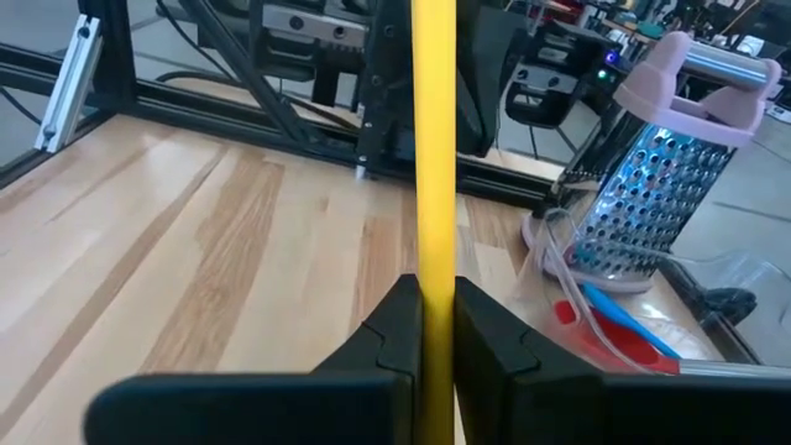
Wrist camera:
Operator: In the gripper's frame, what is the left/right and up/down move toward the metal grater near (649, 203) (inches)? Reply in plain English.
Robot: The in-plane displacement from the gripper axis to the metal grater near (649, 203) amounts to 9.5 in right and 2.5 in down.
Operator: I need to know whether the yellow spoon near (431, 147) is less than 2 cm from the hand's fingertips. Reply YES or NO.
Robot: NO
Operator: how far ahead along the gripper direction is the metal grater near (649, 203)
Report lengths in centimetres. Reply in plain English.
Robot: In the gripper's forward direction, the gap from the tips to the metal grater near (649, 203) measures 28.4 cm.
